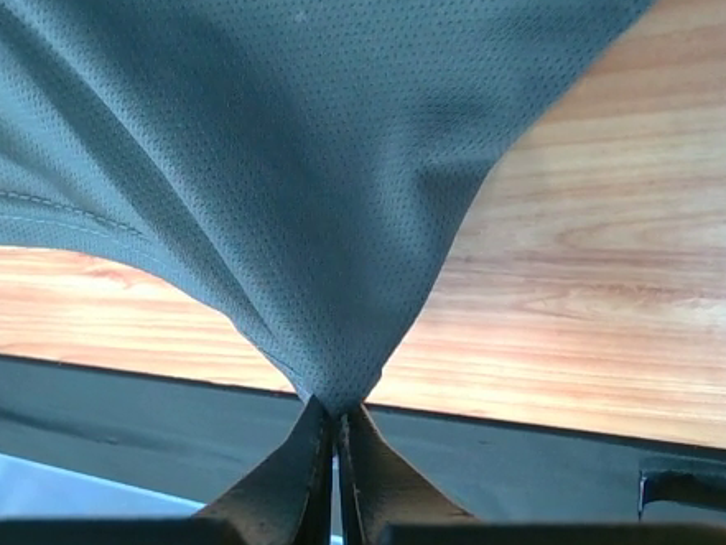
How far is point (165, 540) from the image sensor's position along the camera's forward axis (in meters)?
0.032

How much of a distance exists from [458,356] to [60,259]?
0.135 meters

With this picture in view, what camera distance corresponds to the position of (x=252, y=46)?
12.5 cm

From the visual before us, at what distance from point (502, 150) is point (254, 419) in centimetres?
16.5

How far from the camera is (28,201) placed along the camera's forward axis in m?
0.175

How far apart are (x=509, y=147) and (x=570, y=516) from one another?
15.1 cm

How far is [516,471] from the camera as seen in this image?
0.209m

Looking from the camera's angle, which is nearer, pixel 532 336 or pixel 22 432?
pixel 532 336

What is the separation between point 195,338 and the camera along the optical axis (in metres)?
0.220

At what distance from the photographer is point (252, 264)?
0.443 ft

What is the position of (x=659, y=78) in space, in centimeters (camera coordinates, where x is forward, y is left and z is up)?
(10.4, -4.7, 3.1)

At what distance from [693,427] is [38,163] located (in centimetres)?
18.1

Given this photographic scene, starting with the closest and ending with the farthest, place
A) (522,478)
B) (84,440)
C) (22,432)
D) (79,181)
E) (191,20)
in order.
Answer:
(191,20) < (79,181) < (522,478) < (84,440) < (22,432)

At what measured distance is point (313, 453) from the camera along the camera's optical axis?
0.100 m

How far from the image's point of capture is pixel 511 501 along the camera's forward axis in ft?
0.737

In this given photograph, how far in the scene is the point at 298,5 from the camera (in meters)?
0.116

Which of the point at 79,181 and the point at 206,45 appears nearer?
the point at 206,45

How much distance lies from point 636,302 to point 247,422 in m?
0.164

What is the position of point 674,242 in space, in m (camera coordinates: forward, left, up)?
(0.126, -0.060, 0.006)

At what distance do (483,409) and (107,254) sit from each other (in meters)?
0.119

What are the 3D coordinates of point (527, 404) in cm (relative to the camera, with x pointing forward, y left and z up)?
(18.2, -4.7, -3.8)

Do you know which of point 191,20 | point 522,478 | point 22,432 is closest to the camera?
point 191,20
